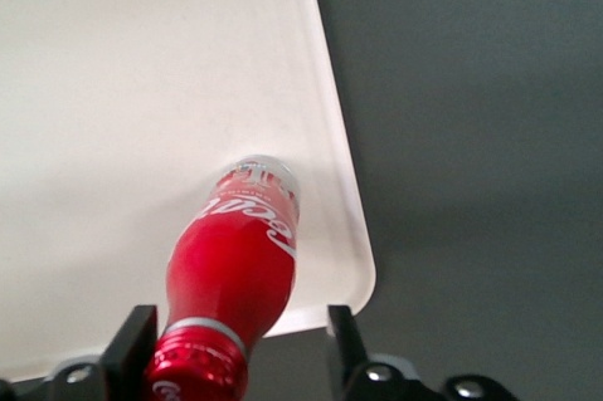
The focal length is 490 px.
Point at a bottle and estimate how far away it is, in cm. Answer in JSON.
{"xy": [231, 267], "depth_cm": 15.7}
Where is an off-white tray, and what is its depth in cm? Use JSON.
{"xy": [63, 82], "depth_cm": 28.5}
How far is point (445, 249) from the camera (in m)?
0.300
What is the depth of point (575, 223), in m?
0.292
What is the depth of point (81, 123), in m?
0.289
